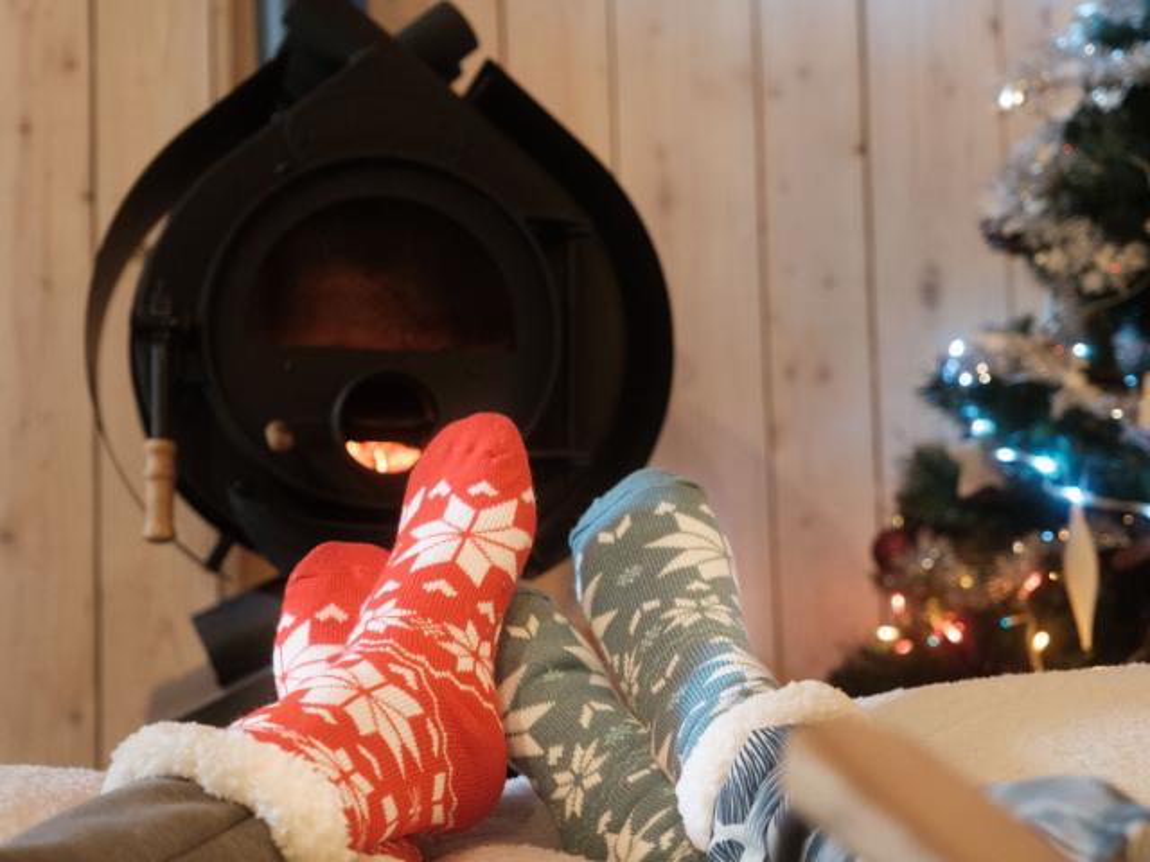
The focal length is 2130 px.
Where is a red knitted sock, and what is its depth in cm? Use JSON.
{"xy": [322, 609], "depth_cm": 150.2}
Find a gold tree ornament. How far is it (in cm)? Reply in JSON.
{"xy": [1082, 575], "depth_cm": 197.4}
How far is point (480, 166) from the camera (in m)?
1.978
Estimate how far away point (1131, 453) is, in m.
1.974
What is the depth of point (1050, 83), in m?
2.057
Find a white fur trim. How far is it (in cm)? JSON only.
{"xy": [737, 735], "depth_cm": 122.3}
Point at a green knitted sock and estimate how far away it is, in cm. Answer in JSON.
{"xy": [680, 636], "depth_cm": 142.4}
